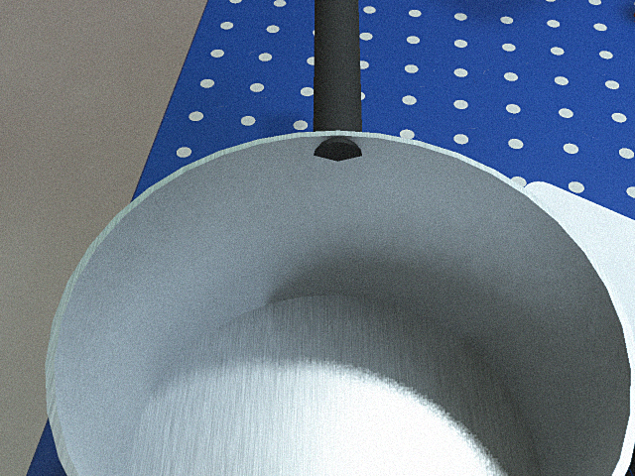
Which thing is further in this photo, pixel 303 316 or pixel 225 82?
pixel 225 82

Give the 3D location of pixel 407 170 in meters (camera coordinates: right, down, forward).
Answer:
(0.039, -0.030, 0.336)

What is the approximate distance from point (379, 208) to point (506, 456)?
0.128 m

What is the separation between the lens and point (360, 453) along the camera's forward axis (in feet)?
1.155

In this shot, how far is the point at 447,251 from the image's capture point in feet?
1.179

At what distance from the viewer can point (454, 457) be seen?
1.152 feet

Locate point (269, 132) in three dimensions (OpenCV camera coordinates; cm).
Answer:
(-3.1, -6.9, 50.1)

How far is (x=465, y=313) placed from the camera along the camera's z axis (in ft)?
1.242

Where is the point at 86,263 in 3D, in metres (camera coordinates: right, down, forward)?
(-0.085, 0.009, 0.282)

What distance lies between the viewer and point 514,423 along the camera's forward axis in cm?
36.3

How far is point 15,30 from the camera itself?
2.048 meters

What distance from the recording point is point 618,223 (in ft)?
1.480

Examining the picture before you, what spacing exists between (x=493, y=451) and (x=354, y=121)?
0.537ft

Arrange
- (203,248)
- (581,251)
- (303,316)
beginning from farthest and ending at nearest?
(303,316) → (203,248) → (581,251)

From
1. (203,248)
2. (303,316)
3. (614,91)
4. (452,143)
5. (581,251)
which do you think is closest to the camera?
(581,251)

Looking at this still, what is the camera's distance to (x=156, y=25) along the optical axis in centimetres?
206.8

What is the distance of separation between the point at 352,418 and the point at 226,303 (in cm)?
8.5

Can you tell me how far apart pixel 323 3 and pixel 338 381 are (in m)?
0.184

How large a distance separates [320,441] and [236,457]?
0.129 ft

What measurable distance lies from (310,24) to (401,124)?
129mm

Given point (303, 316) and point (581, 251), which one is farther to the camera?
point (303, 316)

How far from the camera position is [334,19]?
364 millimetres

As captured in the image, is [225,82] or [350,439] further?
[225,82]
